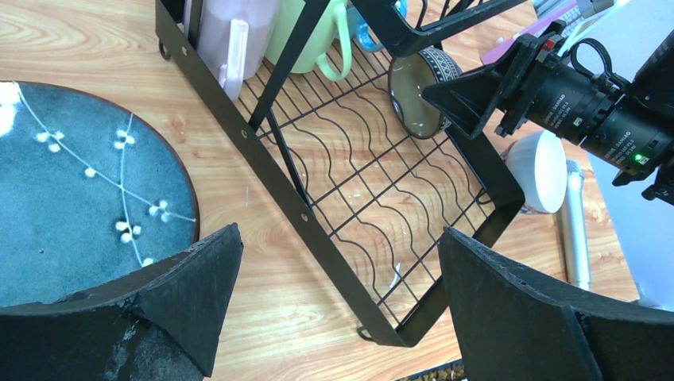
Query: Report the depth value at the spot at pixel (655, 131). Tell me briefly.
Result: Measured from the camera, the spot at pixel (655, 131) is 10.5 in away.
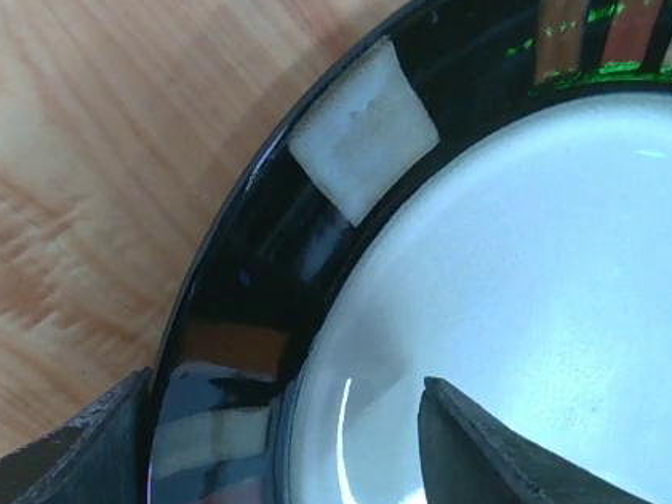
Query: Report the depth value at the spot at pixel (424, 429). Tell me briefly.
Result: Measured from the camera, the spot at pixel (424, 429) is 5.5 in away.
